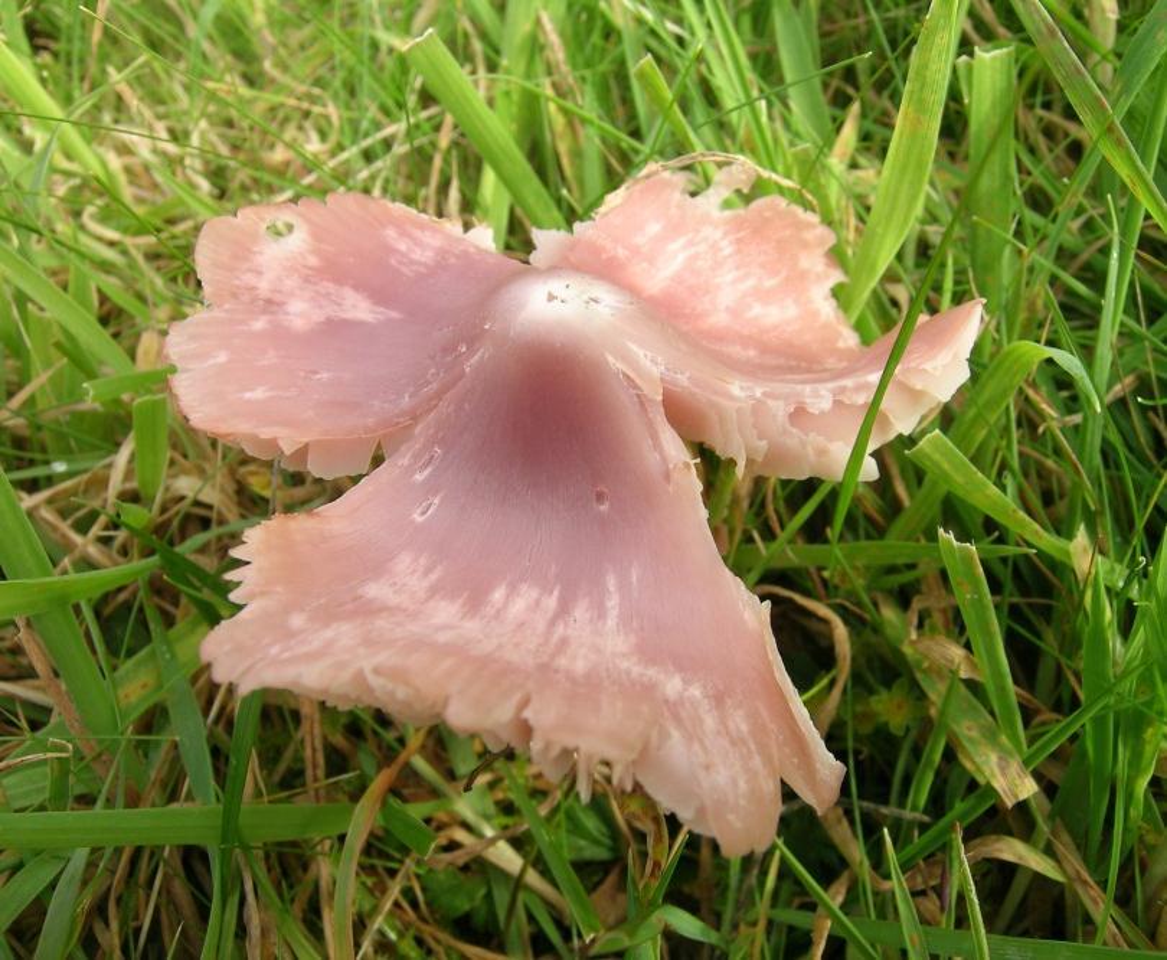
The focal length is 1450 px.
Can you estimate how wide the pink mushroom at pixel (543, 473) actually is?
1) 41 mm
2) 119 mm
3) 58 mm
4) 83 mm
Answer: 3
